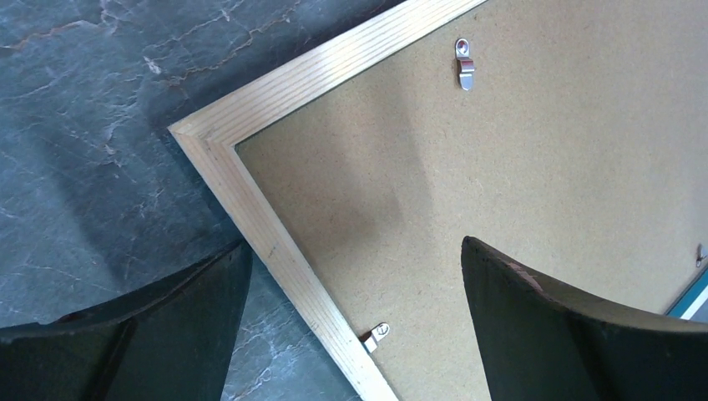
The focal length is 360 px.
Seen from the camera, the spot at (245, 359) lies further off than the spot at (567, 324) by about 9 cm.
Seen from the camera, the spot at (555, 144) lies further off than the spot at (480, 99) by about 3 cm.
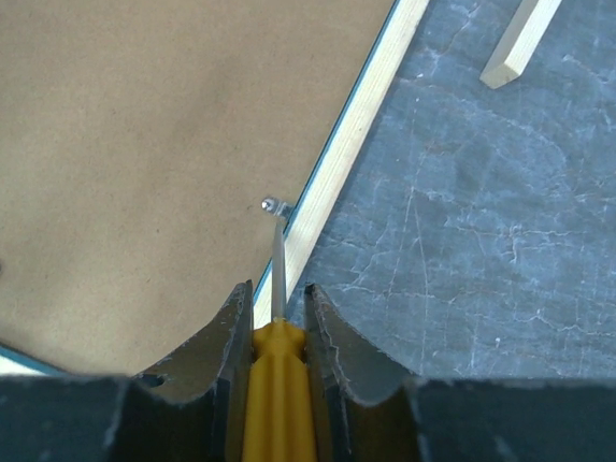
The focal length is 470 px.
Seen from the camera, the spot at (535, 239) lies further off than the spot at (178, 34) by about 5 cm.
